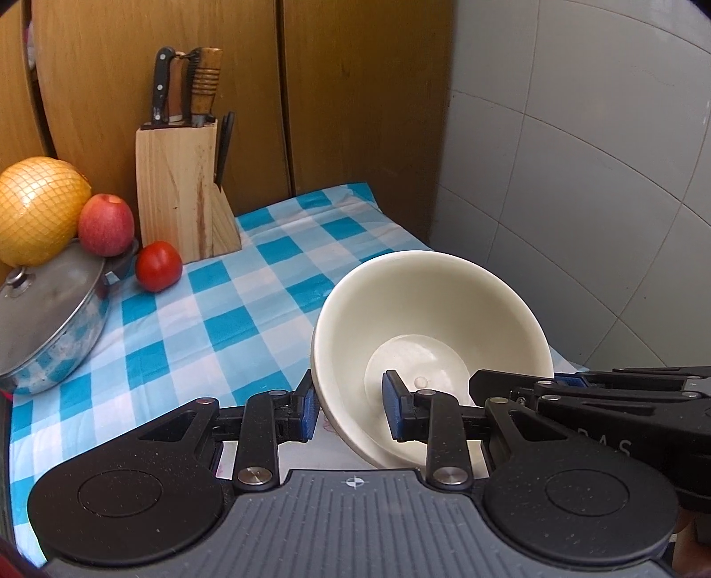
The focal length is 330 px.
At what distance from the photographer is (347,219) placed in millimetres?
548

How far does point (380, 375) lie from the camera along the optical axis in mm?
163

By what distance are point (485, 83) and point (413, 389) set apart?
0.648 m

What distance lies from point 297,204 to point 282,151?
0.336 feet

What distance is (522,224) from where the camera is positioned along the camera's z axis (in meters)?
0.607

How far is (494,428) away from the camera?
0.081m

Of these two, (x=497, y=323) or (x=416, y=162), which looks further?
(x=416, y=162)

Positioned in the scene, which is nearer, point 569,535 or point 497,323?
point 569,535

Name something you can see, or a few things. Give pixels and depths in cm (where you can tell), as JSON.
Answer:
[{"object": "cream bowl", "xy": [427, 320], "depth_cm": 17.9}, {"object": "lidded metal pot", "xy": [49, 307]}, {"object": "wooden knife block", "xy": [182, 191], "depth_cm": 39.0}, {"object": "tomato", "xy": [158, 266], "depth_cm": 38.6}, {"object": "apple", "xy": [107, 225], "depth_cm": 31.4}, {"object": "netted pomelo", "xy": [38, 209]}]

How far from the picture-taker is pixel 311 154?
555 millimetres

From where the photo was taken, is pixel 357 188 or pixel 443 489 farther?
pixel 357 188

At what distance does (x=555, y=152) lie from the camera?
47.1cm

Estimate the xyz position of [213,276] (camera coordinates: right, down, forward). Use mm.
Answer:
(-200, -34, 437)

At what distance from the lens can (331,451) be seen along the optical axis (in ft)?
0.800

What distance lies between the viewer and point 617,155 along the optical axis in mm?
366

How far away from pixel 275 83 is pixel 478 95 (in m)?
0.408

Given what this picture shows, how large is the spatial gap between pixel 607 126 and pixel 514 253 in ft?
1.149

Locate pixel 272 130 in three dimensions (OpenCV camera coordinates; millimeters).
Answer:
(-138, -284, 492)
